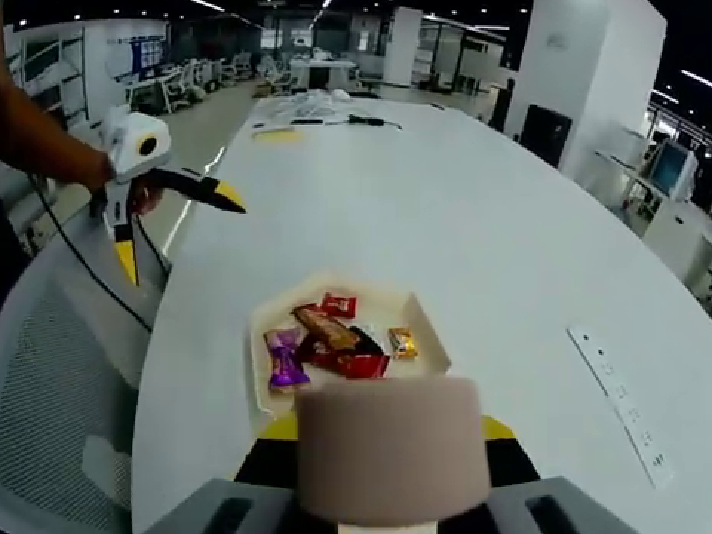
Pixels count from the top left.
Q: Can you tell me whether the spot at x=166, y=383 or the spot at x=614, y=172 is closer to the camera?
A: spot at x=166, y=383
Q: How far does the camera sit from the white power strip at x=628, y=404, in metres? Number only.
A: 0.278
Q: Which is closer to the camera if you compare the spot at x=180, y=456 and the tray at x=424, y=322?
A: spot at x=180, y=456
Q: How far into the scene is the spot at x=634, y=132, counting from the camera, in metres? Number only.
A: 1.514
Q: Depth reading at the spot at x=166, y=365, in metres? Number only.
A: 0.306
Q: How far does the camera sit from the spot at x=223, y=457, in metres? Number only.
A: 0.239
